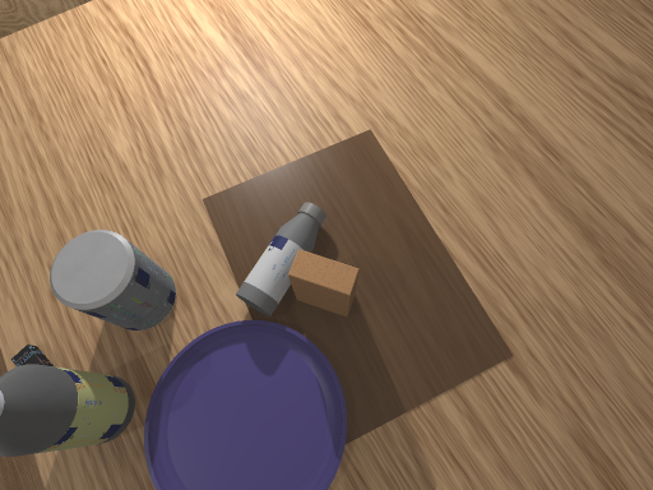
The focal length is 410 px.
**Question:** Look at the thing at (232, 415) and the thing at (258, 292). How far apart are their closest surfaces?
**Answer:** 0.5 centimeters

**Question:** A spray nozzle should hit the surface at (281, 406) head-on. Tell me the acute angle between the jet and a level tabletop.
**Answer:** 90 deg

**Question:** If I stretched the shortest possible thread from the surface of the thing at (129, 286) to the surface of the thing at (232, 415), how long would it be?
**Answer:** 4.3 centimeters

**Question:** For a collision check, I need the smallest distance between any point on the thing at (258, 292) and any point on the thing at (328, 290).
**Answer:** 0.6 centimeters

